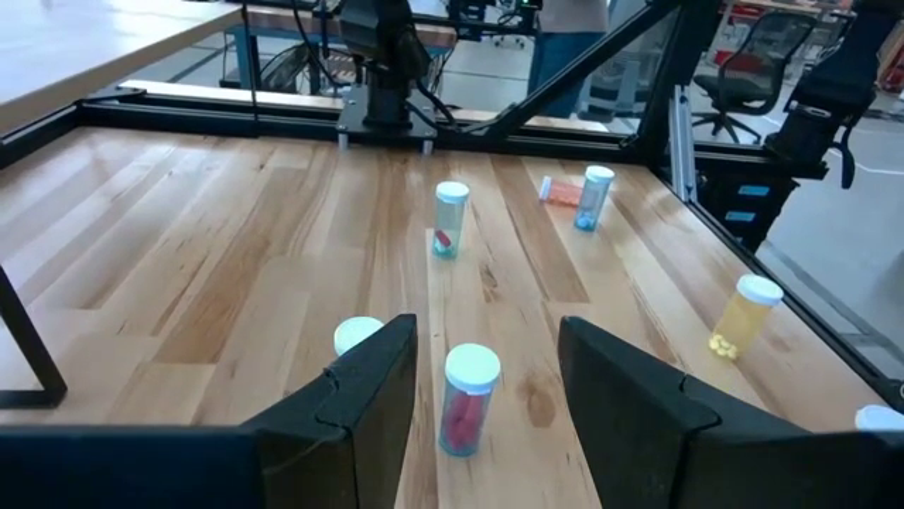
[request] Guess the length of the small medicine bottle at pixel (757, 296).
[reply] 6.4 cm.
